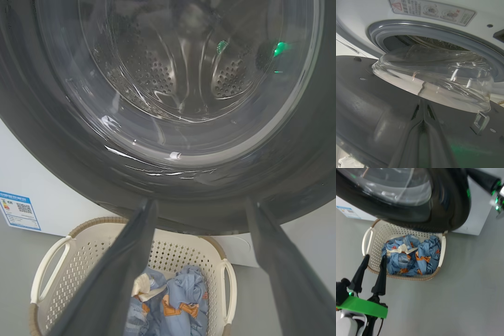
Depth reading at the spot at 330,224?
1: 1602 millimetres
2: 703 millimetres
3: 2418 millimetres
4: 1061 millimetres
2

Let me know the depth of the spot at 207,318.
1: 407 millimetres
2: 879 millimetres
1

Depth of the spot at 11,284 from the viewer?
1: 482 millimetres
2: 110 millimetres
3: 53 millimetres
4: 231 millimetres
1

